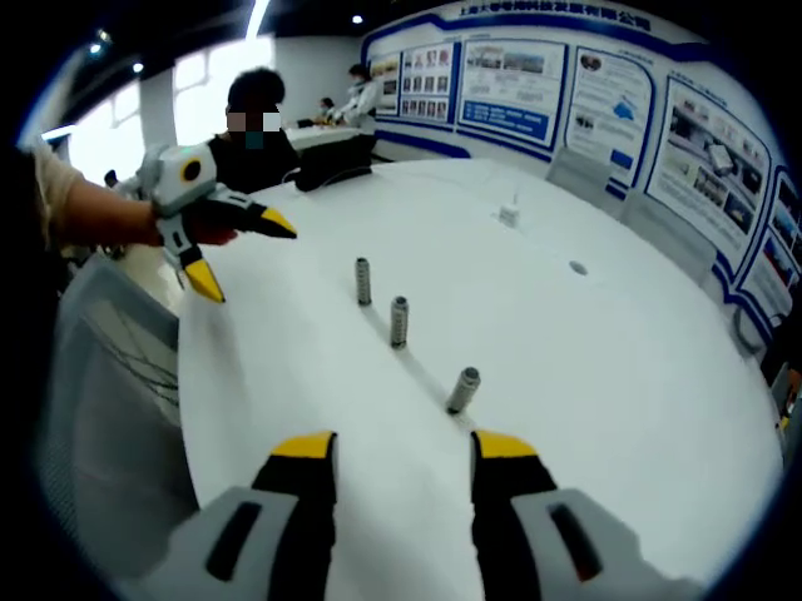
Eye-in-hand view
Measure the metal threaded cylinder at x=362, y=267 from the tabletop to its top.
It stands 56 mm high.
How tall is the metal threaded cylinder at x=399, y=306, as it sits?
Its top is 57 mm up.
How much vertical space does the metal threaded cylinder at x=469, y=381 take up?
It stands 55 mm high.
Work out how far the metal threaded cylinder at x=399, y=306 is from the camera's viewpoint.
About 218 mm.
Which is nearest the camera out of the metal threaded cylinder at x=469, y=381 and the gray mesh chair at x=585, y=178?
The metal threaded cylinder is closest.
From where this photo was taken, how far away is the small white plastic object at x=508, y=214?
Close to 460 mm.
